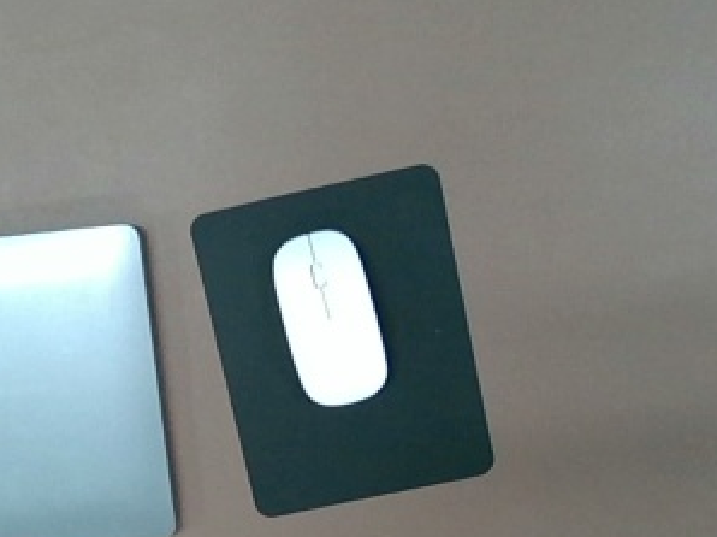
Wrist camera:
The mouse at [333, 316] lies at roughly 0.593 m from the camera.
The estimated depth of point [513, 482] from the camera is 0.626 m.
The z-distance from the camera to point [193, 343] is 0.616 m.
